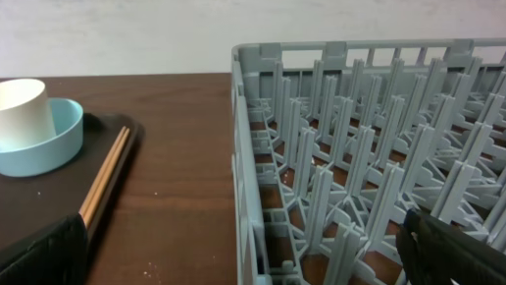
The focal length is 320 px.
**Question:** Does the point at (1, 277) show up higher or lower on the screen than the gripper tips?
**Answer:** lower

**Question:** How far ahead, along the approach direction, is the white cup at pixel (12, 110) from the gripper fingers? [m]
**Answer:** 0.222 m

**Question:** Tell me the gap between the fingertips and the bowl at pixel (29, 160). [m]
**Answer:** 0.335 m

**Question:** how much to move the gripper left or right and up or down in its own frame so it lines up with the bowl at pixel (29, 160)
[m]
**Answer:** 0.227 m left, then 0.108 m down

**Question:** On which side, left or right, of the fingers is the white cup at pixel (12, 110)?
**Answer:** left

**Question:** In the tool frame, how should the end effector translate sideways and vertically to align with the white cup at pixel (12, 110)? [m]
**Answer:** 0.229 m left, then 0.050 m down

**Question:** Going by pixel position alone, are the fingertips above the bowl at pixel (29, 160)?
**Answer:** no

